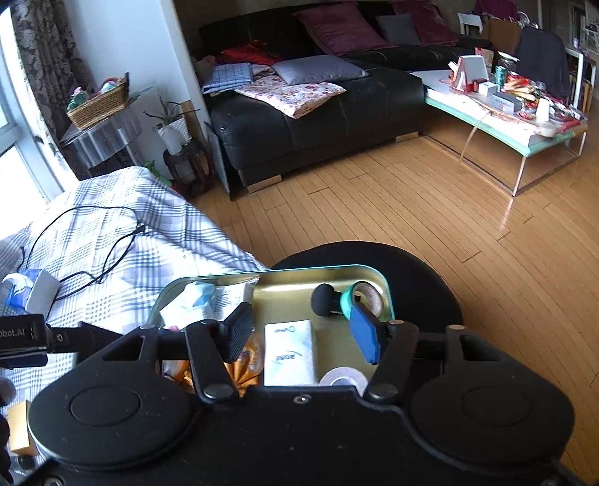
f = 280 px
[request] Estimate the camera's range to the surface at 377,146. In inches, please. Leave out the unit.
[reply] 51.7
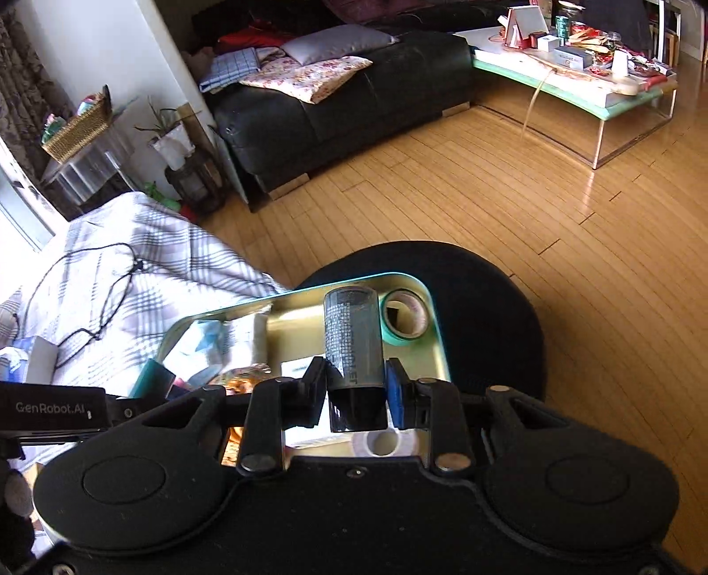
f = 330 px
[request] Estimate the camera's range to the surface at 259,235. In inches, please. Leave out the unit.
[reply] 41.5
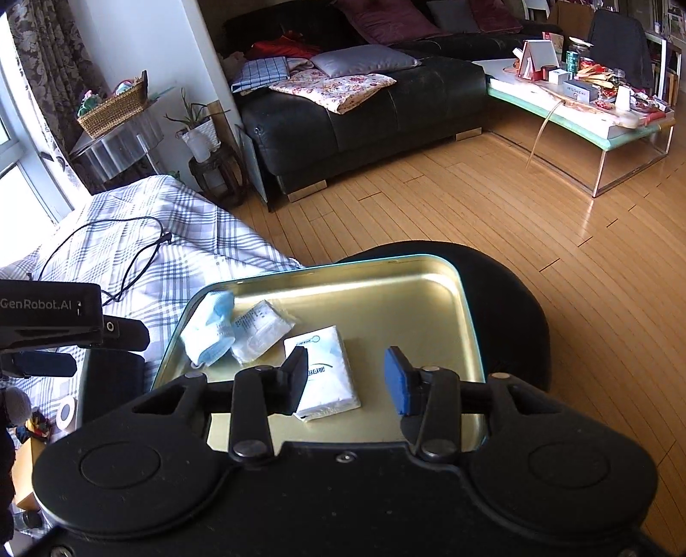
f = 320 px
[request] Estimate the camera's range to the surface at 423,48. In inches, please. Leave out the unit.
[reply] 60.2
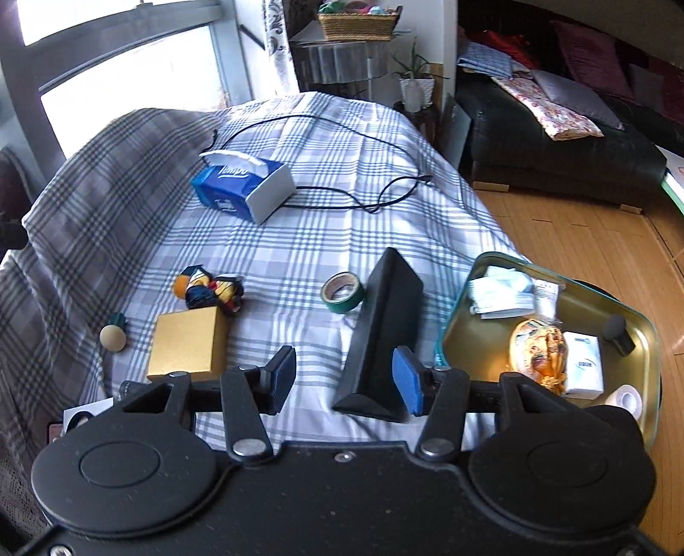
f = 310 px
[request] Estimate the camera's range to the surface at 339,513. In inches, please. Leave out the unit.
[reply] 1.6
